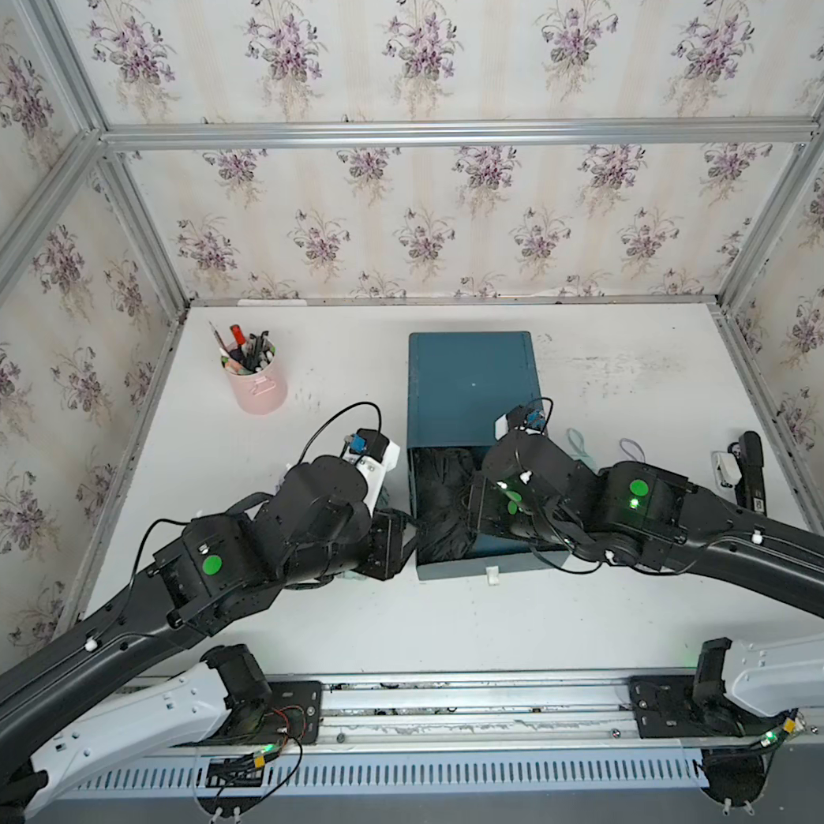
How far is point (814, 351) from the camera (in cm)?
103.3
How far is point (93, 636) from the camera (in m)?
0.431
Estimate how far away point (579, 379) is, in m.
1.108
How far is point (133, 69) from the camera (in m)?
0.894
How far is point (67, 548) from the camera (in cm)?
89.4
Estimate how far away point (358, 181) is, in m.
1.067
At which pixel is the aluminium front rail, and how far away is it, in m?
(351, 715), 0.762 m
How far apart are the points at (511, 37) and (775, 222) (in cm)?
62.1
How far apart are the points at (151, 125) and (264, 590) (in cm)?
82.0
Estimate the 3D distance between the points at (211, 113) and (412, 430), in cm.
63.4
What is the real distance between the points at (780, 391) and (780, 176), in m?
0.403
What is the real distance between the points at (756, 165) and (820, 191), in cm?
11.4
